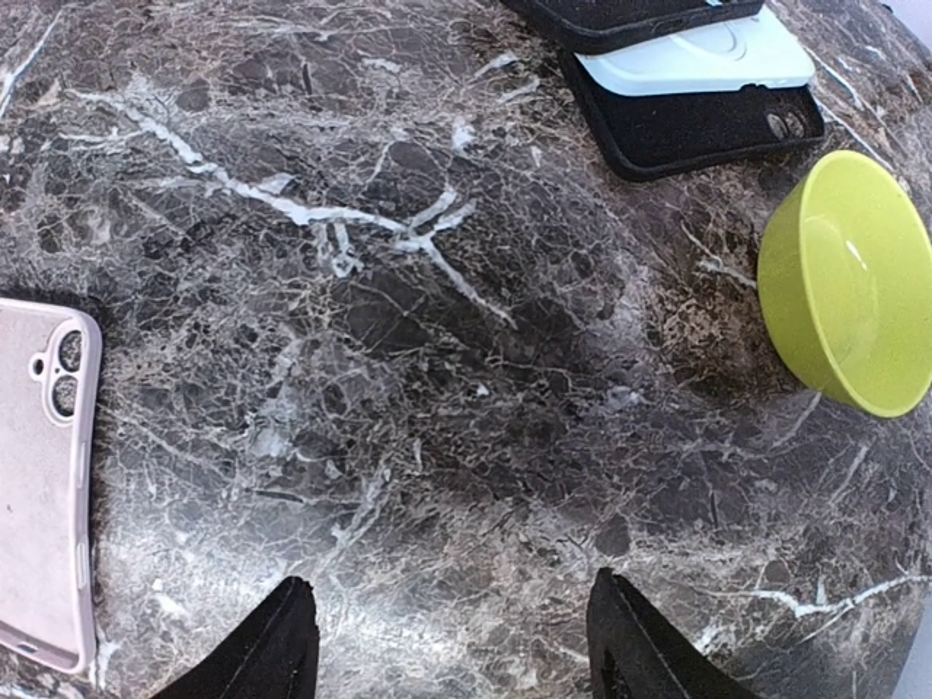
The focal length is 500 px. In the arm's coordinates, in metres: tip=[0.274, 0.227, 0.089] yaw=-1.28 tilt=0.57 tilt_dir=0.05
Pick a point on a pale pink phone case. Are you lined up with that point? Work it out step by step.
Pale pink phone case: pixel (56, 546)
Going straight down, the gripper lands at: (421, 520)
Offset right in the picture ≈ -0.149 m
Offset up in the picture ≈ -0.020 m
Picture right, in the arm's axes = (cos(yaw), sin(yaw)) = (cos(-1.28), sin(-1.28)) = (0.287, -0.958)
Picture up, in the arm's axes = (-sin(yaw), cos(yaw)) = (0.958, 0.287)
Move = offset right * picture right + offset up * picture up = -0.149 * (0.287, -0.958) + (-0.020) * (0.958, 0.287) = (-0.062, 0.137) m
New position = tip + move = (0.274, 0.227) + (-0.062, 0.137) = (0.212, 0.364) m
Length of the move = sqrt((-0.062)^2 + 0.137^2) = 0.150 m
Lined up (within 0.02 m)? 0.150 >= 0.02, so no
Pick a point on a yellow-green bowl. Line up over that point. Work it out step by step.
Yellow-green bowl: pixel (846, 251)
Going straight down, the gripper lands at: (421, 520)
Offset right in the picture ≈ 0.206 m
Offset up in the picture ≈ 0.110 m
Picture right, in the arm's axes = (cos(yaw), sin(yaw)) = (cos(-1.28), sin(-1.28)) = (0.287, -0.958)
Picture up, in the arm's axes = (-sin(yaw), cos(yaw)) = (0.958, 0.287)
Move = offset right * picture right + offset up * picture up = 0.206 * (0.287, -0.958) + 0.110 * (0.958, 0.287) = (0.165, -0.166) m
New position = tip + move = (0.274, 0.227) + (0.165, -0.166) = (0.439, 0.061) m
Length of the move = sqrt(0.165^2 + (-0.166)^2) = 0.234 m
Lined up already (within 0.02 m)? 0.234 >= 0.02, so no
